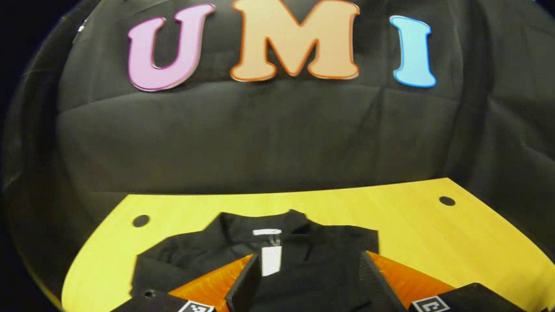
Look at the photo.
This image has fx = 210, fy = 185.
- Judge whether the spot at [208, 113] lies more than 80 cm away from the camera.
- No
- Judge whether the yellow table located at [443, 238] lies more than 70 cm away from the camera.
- No
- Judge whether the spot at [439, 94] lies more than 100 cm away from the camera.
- No
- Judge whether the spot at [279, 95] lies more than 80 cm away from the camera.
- No
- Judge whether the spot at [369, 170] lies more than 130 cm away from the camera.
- No
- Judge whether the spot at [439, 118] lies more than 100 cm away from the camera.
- No
